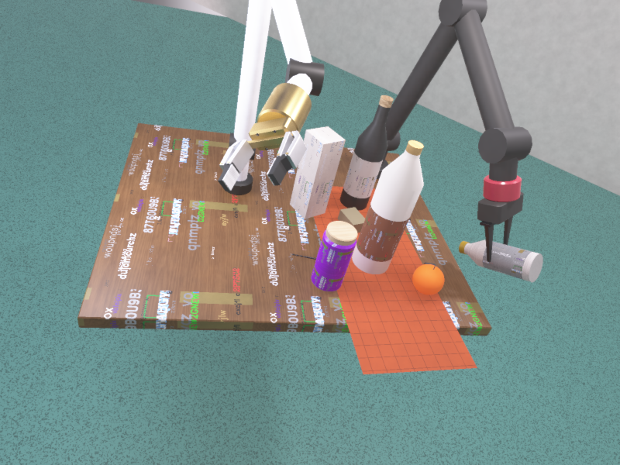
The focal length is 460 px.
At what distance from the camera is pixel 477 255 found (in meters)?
1.049

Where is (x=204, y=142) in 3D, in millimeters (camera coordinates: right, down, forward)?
(-307, -262, 1340)

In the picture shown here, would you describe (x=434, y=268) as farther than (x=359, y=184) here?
No

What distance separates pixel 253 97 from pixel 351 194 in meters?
0.357

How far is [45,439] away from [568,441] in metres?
1.792

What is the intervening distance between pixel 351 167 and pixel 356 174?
2.6cm

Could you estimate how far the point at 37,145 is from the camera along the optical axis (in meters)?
2.468

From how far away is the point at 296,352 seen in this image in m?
1.786

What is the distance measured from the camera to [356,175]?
1.169 m

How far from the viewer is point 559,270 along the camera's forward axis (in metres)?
2.571

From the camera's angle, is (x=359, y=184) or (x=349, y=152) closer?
(x=359, y=184)

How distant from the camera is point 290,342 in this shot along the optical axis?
181.6cm

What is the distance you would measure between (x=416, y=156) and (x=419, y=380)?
46.64 inches

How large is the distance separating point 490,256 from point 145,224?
0.764 m

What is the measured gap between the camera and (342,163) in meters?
1.409

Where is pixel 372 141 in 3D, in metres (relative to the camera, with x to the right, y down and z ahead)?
(0.150, -0.219, 1.110)

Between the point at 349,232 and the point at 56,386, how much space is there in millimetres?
1180

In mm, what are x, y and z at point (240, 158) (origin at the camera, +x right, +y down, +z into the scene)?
(-113, -121, 753)

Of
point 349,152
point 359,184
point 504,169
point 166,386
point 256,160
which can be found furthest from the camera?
point 166,386

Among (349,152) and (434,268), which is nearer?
(434,268)

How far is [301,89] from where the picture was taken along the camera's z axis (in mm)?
787

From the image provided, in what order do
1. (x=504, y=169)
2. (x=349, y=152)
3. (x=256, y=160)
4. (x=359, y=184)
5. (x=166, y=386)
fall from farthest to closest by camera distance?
(x=166, y=386), (x=349, y=152), (x=256, y=160), (x=359, y=184), (x=504, y=169)

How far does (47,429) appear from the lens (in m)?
1.386
